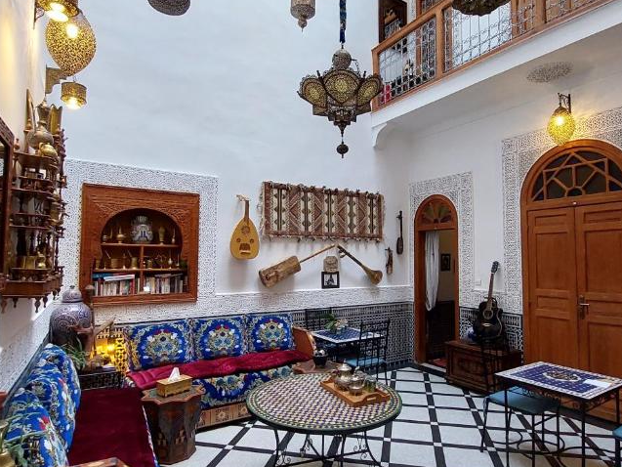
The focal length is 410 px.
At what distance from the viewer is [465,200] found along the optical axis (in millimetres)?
5542

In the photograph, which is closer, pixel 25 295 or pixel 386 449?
pixel 25 295

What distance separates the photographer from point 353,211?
5.91 metres

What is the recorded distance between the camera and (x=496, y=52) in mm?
4258

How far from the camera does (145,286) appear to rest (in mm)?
4510

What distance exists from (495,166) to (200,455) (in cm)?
460

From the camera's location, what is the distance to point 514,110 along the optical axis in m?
5.00

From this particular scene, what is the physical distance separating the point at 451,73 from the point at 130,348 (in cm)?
462

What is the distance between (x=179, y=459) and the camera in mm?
3280

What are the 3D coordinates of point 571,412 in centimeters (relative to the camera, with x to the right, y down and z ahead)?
(266, 183, 404)

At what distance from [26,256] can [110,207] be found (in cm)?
229

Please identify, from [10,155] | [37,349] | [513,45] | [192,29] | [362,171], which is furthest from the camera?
[362,171]

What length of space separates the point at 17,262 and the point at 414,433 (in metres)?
3.41

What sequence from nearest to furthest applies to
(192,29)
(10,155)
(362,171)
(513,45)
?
(10,155), (513,45), (192,29), (362,171)

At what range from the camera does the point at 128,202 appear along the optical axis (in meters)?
4.44

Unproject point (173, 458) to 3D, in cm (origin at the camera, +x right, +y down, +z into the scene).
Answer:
(-109, 179, 326)

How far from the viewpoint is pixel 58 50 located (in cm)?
256

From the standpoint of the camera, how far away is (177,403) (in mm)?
3257

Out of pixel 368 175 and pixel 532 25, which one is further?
pixel 368 175

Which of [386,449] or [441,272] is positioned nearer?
[386,449]

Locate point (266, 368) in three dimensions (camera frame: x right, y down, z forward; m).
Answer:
(-0.46, 1.41, 4.24)

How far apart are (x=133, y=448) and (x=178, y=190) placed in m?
2.92

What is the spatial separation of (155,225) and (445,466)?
3.82m
